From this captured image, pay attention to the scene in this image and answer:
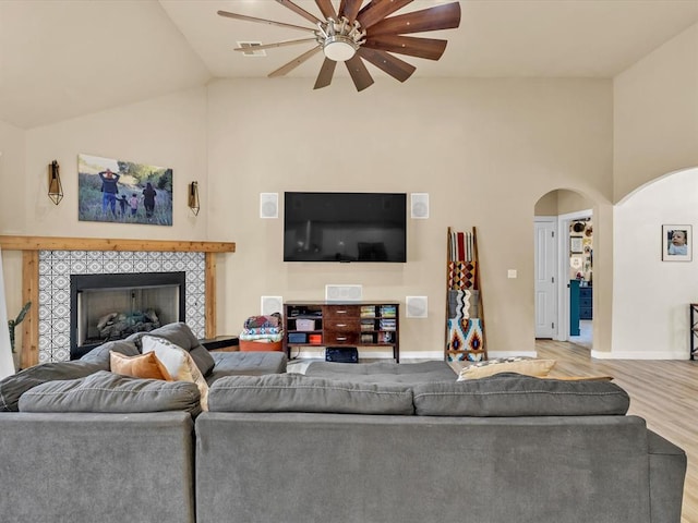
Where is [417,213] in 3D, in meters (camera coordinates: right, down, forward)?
(0.91, -0.65, 5.04)

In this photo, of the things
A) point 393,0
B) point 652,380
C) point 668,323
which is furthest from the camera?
point 668,323

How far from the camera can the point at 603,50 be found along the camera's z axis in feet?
14.4

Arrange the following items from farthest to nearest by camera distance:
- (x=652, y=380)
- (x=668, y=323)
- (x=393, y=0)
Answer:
(x=668, y=323) → (x=652, y=380) → (x=393, y=0)

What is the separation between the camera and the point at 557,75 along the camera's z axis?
16.3ft

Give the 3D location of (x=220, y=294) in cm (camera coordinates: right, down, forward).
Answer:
(-172, 45, 509)

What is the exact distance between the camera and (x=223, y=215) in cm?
509

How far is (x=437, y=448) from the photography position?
1.36 m

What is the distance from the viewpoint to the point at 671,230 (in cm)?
499

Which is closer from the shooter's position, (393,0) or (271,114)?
(393,0)

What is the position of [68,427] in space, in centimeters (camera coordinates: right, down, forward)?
(-102, 60, 137)

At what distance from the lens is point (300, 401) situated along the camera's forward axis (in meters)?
1.46

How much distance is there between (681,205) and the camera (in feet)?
16.4

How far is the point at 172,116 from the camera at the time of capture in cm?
474

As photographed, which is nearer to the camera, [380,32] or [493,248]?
[380,32]

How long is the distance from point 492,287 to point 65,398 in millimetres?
4698

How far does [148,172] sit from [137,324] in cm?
182

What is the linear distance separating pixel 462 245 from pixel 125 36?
4297 mm

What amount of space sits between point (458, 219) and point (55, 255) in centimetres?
457

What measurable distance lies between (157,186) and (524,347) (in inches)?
202

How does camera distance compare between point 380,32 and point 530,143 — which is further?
point 530,143

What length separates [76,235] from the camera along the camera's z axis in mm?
3992

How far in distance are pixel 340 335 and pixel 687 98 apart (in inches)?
181
